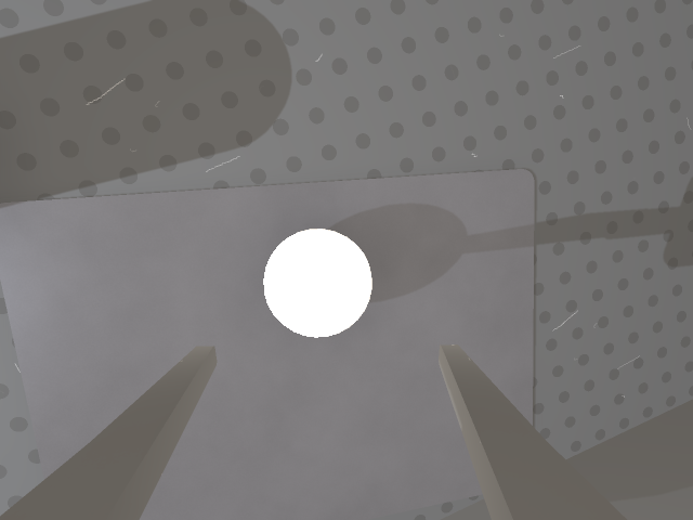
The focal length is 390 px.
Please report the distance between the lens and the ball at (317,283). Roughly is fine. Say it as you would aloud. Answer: eighteen centimetres
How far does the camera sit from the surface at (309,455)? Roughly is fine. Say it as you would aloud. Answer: twenty-five centimetres
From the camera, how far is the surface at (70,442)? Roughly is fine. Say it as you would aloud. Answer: twenty-two centimetres
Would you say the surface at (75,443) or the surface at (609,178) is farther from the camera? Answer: the surface at (609,178)
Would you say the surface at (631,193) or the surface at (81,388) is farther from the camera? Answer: the surface at (631,193)
